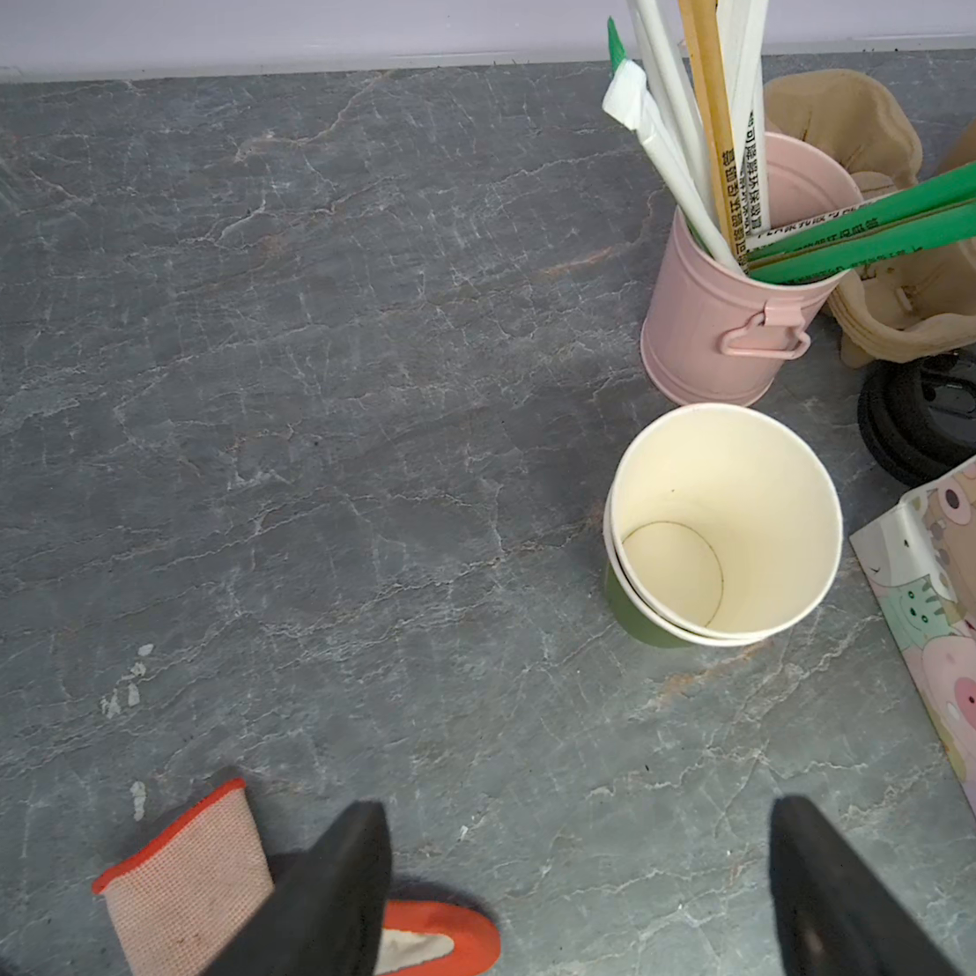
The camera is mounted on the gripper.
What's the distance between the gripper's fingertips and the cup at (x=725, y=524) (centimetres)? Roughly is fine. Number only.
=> 23
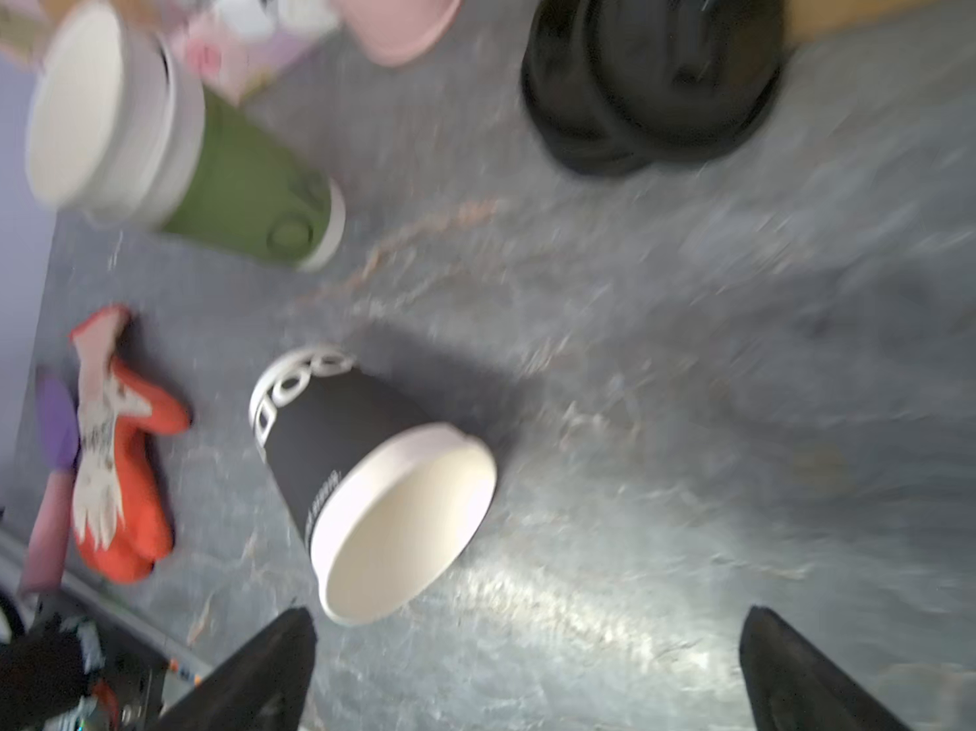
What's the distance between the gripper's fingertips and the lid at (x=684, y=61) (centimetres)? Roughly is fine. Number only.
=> 19
